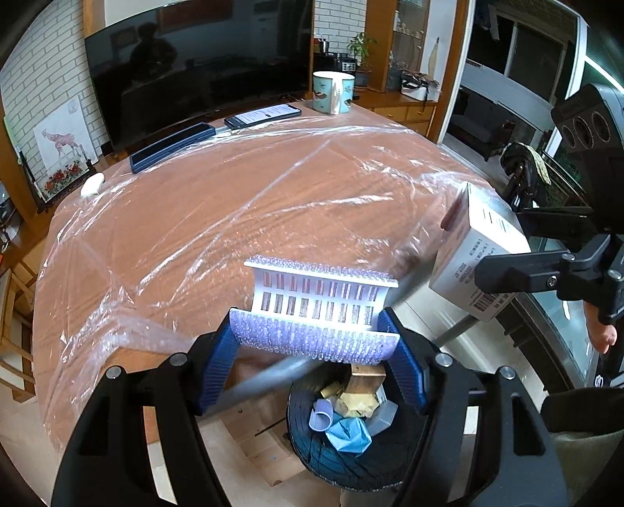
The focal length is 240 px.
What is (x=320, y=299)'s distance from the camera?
0.346ft

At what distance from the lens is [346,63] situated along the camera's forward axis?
47.72 inches

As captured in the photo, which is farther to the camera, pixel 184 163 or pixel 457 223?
pixel 184 163

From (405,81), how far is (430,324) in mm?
2056

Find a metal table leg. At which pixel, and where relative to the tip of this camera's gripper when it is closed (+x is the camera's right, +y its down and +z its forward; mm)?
(265, 380), offset (-27, 41, -2)

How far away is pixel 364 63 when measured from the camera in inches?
57.25

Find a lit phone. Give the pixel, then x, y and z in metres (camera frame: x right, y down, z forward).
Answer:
(262, 116), at (-0.089, -0.262, 0.392)

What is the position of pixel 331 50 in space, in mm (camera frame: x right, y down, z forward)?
(164, -1554, 1324)

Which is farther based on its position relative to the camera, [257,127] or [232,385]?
[257,127]

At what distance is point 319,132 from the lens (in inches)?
14.44

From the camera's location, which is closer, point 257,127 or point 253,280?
point 253,280

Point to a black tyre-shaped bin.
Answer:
(351, 463)

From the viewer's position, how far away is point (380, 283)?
0.100 meters

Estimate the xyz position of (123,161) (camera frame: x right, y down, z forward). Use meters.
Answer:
(-0.350, -0.176, 0.324)

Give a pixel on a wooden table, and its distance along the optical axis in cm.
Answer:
[218,202], 25.0 cm

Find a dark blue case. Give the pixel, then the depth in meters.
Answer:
(171, 146), 0.310 meters

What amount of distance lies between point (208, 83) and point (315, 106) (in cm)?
95.0

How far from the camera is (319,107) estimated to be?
425mm

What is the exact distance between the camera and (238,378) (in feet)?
0.467

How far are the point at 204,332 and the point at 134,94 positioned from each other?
126.6 cm

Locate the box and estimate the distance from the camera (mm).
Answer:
(472, 254), 94 mm

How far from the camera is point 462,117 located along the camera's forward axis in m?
2.349

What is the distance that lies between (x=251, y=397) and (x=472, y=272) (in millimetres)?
141
